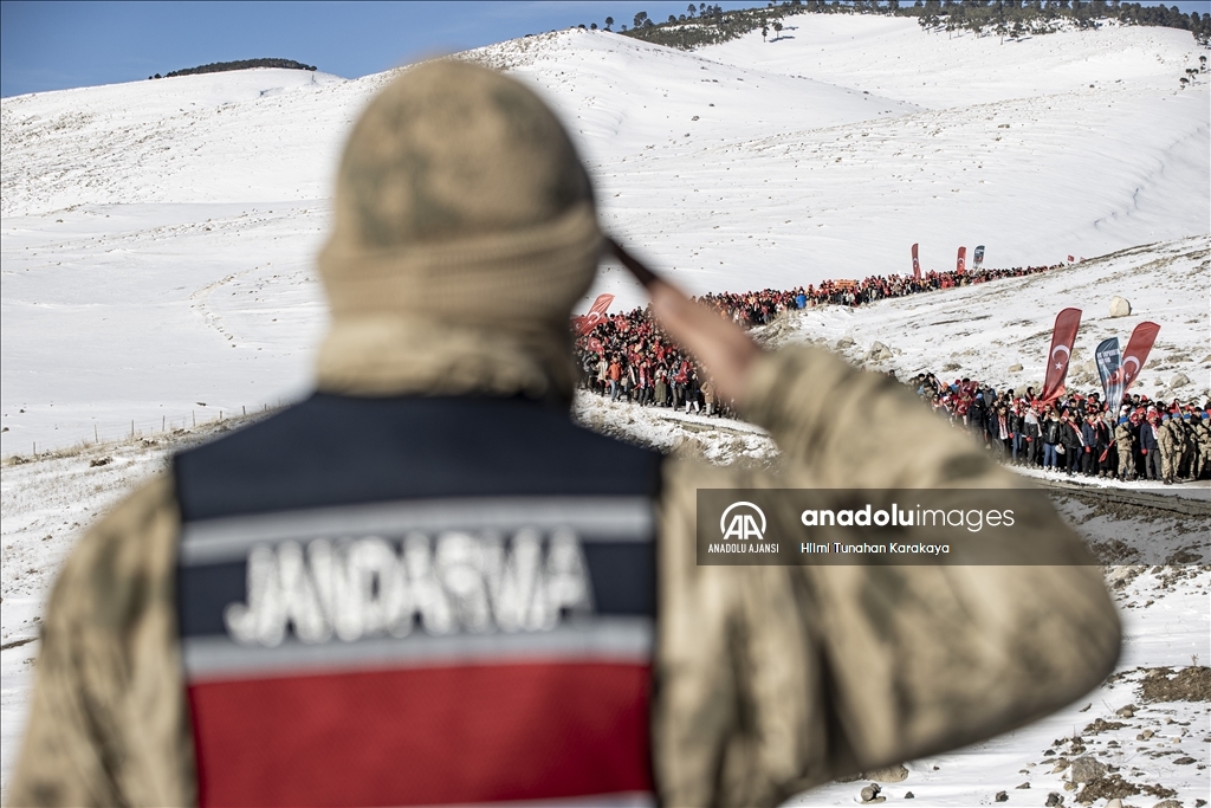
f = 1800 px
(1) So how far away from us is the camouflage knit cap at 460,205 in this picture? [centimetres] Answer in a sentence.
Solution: The distance from the camera to the camouflage knit cap at 460,205 is 135.3 cm.
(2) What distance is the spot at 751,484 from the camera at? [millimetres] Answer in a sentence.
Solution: The distance between the lens and the spot at 751,484 is 1389 mm.
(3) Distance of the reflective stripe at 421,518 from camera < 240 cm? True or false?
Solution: true
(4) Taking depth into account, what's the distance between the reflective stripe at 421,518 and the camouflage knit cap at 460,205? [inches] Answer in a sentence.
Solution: Between the reflective stripe at 421,518 and the camouflage knit cap at 460,205, the distance is 9.4 in.
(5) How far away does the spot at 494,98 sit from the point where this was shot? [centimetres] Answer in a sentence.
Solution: From the lens, the spot at 494,98 is about 138.1 cm away.
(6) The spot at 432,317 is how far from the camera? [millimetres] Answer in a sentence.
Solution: In this image, the depth of the spot at 432,317 is roughly 1375 mm.
